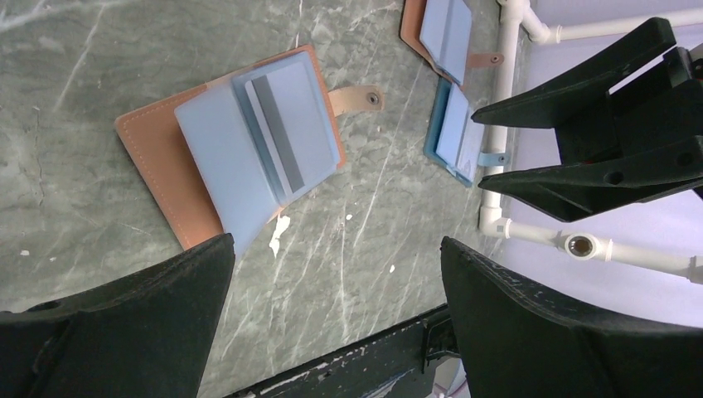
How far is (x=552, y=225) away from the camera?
0.736 metres

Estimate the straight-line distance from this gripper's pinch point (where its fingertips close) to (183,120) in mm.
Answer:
101

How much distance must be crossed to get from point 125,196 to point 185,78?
77 mm

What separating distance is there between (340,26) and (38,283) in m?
0.272

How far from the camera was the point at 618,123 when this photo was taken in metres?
0.243

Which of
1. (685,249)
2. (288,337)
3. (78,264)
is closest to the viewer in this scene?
(78,264)

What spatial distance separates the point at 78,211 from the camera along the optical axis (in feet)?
0.595

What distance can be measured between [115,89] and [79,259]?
0.091 metres

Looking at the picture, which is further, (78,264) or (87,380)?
(78,264)

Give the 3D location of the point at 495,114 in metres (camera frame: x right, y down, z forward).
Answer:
(0.110, -0.066, 0.272)

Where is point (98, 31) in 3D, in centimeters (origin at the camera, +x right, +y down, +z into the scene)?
(-12.7, -8.5, 17.9)

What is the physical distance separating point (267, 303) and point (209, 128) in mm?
148

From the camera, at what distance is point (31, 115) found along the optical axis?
16.4 centimetres

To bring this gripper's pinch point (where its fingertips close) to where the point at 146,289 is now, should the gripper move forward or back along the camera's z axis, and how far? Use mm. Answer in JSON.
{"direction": "back", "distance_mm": 62}

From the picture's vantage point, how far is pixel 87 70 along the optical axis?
0.581 feet

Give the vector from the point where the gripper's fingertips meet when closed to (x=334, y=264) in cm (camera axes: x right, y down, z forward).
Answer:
(-0.9, 4.2, 18.9)

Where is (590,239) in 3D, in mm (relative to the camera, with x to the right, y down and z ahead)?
(321, 51, 474)

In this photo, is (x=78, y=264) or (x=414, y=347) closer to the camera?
(x=78, y=264)

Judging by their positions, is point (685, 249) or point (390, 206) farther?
point (685, 249)

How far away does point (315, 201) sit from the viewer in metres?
0.309

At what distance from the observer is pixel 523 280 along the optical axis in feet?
0.318

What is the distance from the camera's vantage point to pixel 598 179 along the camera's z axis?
21.9 centimetres

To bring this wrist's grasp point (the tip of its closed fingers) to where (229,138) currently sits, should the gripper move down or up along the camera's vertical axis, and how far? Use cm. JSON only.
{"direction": "up", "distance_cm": 5.6}

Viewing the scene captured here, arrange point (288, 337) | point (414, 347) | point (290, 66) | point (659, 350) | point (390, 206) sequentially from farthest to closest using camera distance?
point (414, 347)
point (390, 206)
point (288, 337)
point (290, 66)
point (659, 350)

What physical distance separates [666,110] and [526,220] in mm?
595

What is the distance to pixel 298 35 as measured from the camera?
0.898ft

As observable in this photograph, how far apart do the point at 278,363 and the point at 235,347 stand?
5.2cm
